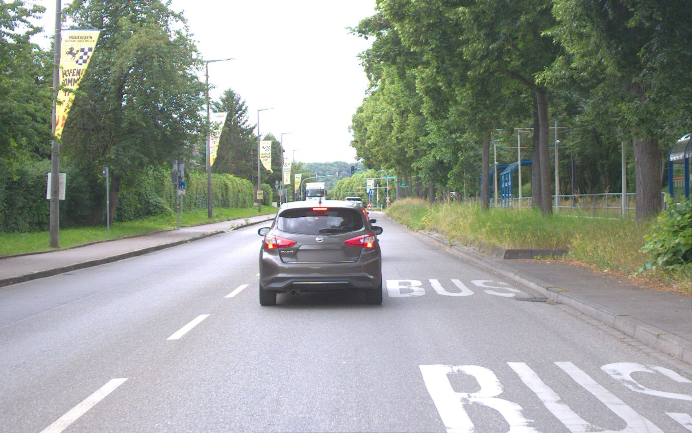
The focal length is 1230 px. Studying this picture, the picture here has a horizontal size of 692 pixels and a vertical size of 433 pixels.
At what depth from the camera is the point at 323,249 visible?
1678 cm

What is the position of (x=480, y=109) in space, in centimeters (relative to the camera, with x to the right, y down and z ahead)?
(457, -340, 4106)

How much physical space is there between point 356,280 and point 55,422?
27.6ft

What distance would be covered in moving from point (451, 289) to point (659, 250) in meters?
3.45

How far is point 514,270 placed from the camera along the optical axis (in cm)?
2527

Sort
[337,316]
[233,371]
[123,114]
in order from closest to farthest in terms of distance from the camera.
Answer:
[233,371] < [337,316] < [123,114]

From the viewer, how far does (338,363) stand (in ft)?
38.0

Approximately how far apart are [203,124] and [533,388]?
161 feet

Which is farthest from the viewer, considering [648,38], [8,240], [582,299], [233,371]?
[8,240]

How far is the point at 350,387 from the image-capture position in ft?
33.2

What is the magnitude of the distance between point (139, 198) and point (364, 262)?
55.9 metres

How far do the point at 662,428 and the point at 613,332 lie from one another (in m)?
5.97

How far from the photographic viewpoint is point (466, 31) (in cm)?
3205

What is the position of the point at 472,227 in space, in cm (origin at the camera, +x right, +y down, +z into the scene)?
(408, 48, 3908)

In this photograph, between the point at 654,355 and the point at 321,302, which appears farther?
the point at 321,302

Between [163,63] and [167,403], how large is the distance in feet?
154

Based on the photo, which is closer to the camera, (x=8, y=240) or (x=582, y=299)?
(x=582, y=299)

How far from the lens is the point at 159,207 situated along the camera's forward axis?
7291cm

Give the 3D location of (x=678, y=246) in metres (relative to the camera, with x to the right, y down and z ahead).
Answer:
(5.18, 0.53, 19.11)

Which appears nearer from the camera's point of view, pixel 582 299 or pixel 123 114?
pixel 582 299

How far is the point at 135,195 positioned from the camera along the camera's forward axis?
71.0 metres

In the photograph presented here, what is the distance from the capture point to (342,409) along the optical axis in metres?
9.05

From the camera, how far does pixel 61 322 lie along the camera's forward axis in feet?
53.7
